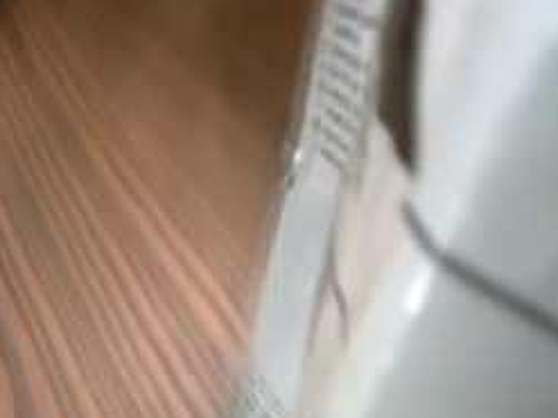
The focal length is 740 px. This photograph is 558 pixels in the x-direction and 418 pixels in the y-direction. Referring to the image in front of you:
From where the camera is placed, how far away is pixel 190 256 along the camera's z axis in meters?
0.270

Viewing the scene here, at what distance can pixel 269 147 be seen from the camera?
0.827 feet

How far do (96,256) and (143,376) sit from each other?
57 mm

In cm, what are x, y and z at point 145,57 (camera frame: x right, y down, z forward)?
(-5.2, -6.1, 30.7)

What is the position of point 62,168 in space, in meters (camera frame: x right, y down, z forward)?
(-0.092, -0.018, 0.334)

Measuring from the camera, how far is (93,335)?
300mm

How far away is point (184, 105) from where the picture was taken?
11.24 inches

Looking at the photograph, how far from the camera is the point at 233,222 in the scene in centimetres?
25.7

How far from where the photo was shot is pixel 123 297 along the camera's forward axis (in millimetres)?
292

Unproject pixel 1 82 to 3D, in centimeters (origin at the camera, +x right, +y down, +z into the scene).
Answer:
(-13.4, -6.2, 38.3)

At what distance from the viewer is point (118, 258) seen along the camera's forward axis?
29.8 cm

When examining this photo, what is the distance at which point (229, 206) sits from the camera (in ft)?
0.854

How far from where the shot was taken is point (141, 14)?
31.4cm
